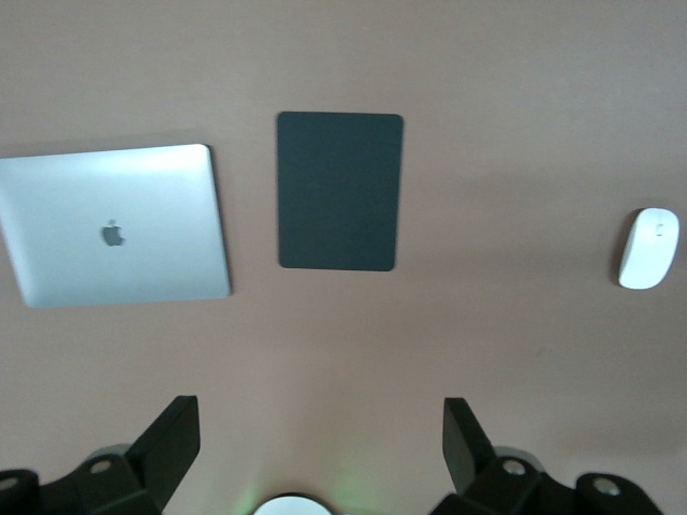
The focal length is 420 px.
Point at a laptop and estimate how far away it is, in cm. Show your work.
Location: (113, 225)
Endpoints: (107, 151), (118, 302)
Size in the image = sqrt((118 - 107)^2 + (302 - 151)^2) = 151 px
Real size ≈ 21.2 cm
Depth = focal length * real size / size in the image = 420 * 21.2 / 151 = 59.0 cm
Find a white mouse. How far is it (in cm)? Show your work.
Location: (655, 235)
Endpoints: (638, 289), (662, 210)
Size in the image = sqrt((662 - 638)^2 + (289 - 210)^2) = 83 px
Real size ≈ 11.0 cm
Depth = focal length * real size / size in the image = 420 * 11.0 / 83 = 55.7 cm
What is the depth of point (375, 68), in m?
0.514
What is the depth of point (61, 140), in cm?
54.4
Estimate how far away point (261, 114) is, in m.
0.531
